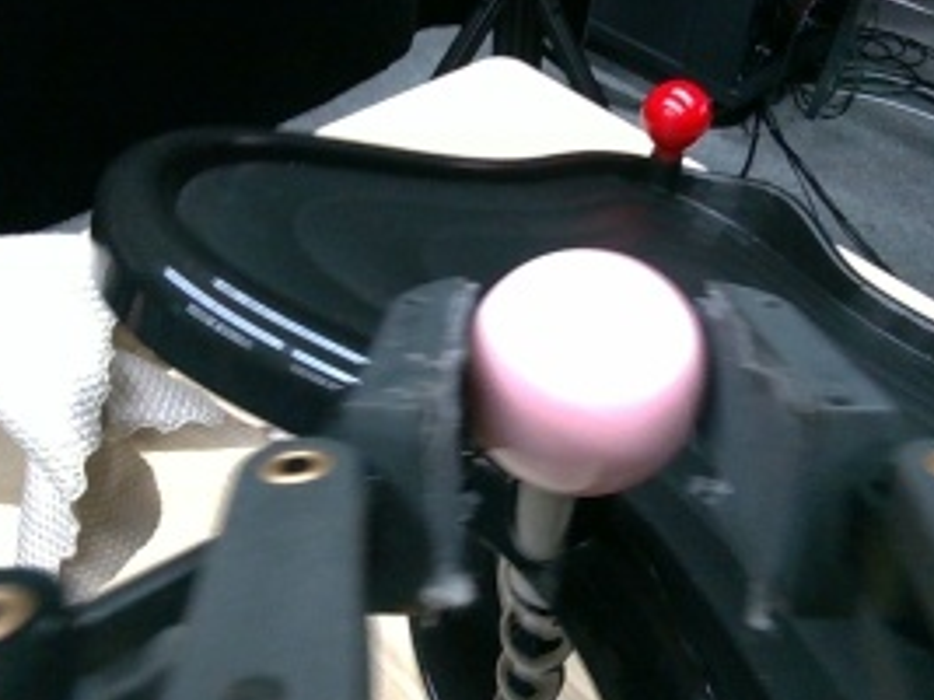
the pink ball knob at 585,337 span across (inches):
1.1
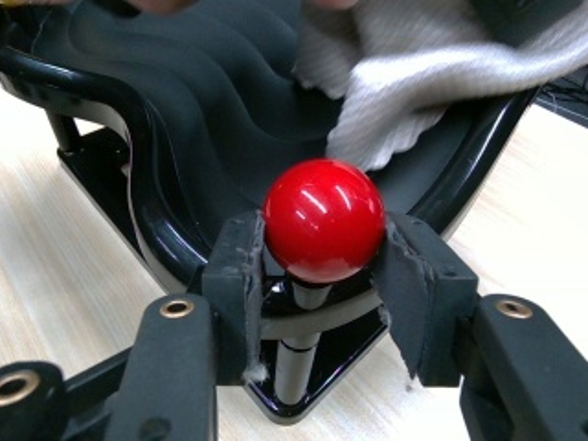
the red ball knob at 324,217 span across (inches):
1.0
